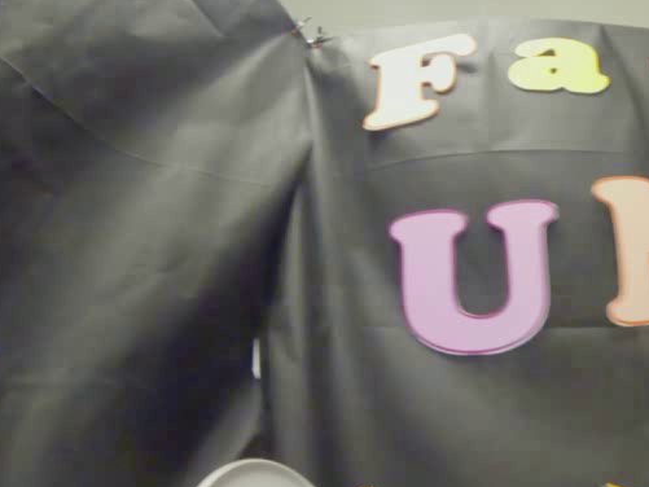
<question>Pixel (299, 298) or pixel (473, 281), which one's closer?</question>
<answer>Pixel (473, 281).</answer>
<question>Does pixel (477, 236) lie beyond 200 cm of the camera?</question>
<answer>No.</answer>
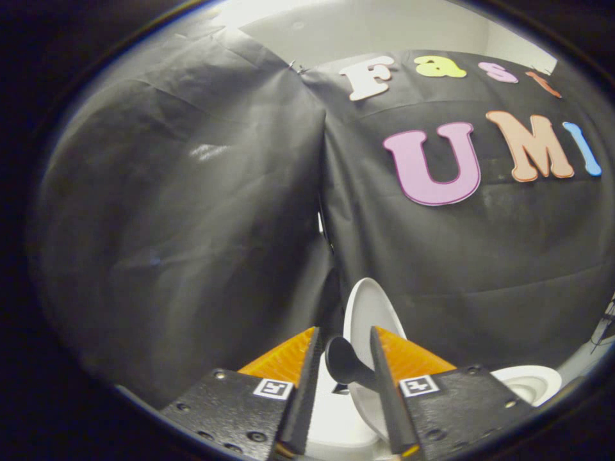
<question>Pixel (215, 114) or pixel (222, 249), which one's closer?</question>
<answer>Pixel (222, 249).</answer>
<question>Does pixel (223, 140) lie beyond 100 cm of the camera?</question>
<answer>No.</answer>
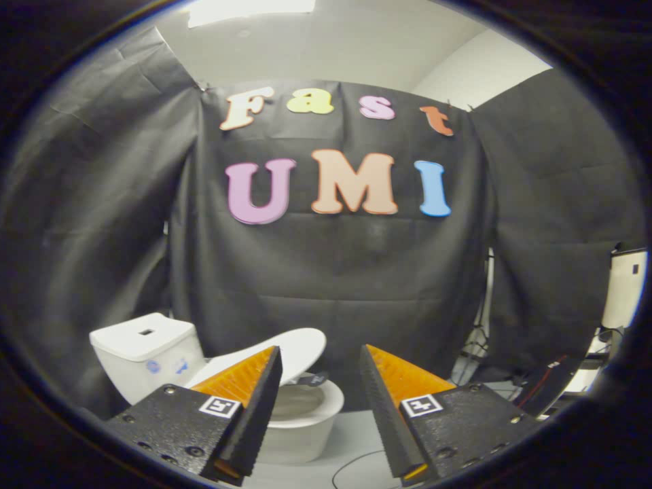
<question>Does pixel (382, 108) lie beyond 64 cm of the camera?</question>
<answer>Yes.</answer>
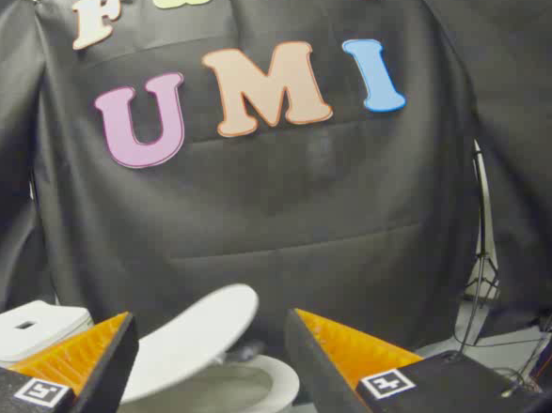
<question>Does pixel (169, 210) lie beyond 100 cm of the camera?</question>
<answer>No.</answer>
